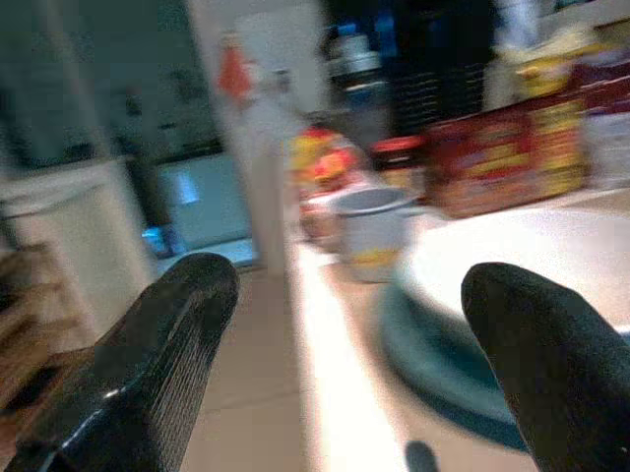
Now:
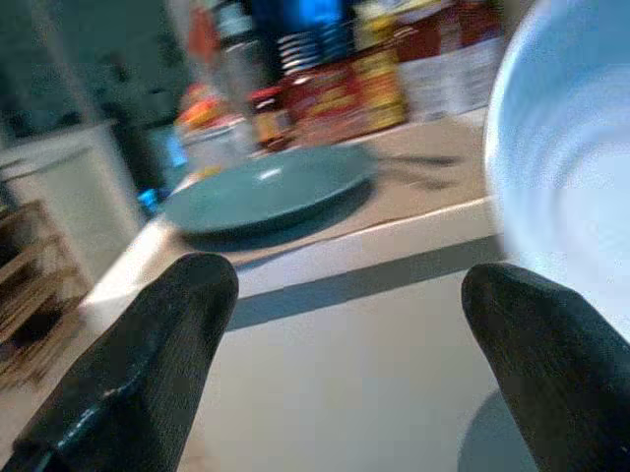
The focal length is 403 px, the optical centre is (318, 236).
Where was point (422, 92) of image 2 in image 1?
[613, 154]
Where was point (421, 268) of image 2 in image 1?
out of view
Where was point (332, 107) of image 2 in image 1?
[497, 167]
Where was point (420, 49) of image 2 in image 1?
[621, 101]
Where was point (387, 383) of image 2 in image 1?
out of view
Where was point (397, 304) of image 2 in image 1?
out of view
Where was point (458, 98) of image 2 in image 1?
out of view
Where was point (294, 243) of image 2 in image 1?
out of view
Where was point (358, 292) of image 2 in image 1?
out of view
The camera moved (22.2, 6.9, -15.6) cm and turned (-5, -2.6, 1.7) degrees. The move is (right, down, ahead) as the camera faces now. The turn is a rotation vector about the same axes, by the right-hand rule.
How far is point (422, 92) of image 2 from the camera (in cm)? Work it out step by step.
Match in image 1: (613, 154)
Lens distortion: small
Corrected for the turn = (613, 154) rotated by (5, 2.6, -1.7) degrees = (646, 103)
Shift in x = 646 - 422 = 224 px
Pixels from centre = 646 - 318 = 328 px
Depth = (focal length * move right - pixels from centre * move ahead) / shift = (403 * 22.2 - 328 * (-15.6)) / 224 = (8946.6 - (-5116.8)) / 224 = 14063.4 / 224 = 62.8 cm
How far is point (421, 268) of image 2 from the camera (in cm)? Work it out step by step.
Match in image 1: out of view, so can't triangulate
Estimated depth ≈ 36.6 cm
